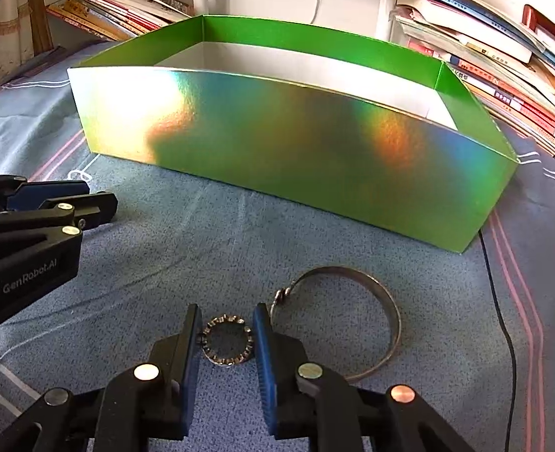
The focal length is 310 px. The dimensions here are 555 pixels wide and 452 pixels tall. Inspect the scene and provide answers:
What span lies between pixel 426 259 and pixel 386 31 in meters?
0.476

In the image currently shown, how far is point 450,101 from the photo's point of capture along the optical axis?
0.758 ft

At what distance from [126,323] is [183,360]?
0.057 metres

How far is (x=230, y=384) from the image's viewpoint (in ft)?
0.357

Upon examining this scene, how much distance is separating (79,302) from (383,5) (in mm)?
594

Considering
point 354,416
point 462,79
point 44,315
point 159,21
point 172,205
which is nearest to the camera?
point 354,416

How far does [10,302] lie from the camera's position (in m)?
0.063

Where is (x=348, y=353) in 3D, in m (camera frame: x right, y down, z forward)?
(0.033, 0.055, 0.123)

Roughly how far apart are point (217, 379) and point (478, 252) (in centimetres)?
17.7

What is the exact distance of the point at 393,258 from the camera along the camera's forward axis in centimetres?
16.3

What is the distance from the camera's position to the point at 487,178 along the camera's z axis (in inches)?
5.06

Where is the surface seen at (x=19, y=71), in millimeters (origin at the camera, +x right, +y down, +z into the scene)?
(-465, -303, 362)

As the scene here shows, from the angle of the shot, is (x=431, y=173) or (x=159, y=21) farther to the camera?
(x=159, y=21)

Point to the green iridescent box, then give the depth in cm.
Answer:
[283,147], 15.7 cm

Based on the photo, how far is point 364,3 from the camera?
18.24 inches

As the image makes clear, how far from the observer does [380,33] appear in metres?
0.454

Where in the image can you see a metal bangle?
(353, 311)

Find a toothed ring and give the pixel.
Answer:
[227,341]

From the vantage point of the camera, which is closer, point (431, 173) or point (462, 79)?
point (431, 173)

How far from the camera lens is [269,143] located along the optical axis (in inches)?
6.18
